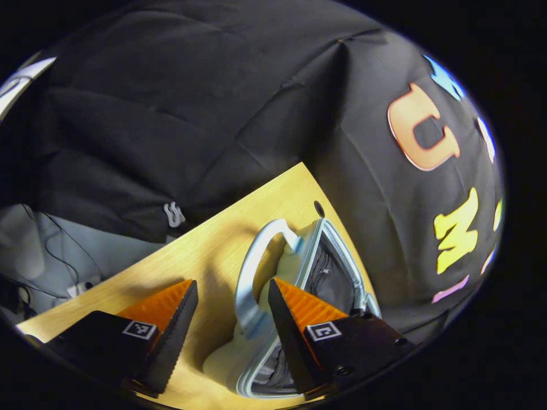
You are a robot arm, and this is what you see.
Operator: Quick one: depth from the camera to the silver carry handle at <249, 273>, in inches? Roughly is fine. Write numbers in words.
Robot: Five inches.
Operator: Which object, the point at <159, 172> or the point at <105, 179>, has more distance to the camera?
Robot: The point at <159, 172>.
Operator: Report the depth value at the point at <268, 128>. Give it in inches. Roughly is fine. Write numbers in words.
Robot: Twenty inches.
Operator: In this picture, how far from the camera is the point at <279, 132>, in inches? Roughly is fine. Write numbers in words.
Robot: Twenty inches.
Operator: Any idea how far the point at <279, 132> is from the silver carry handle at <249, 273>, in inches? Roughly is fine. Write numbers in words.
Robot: Twenty inches.
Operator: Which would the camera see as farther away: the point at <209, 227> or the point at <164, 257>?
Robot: The point at <209, 227>.
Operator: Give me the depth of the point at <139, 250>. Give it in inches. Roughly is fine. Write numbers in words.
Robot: Twenty inches.
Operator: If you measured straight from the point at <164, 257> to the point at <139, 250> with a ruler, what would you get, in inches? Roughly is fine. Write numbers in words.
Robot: Twenty-three inches.
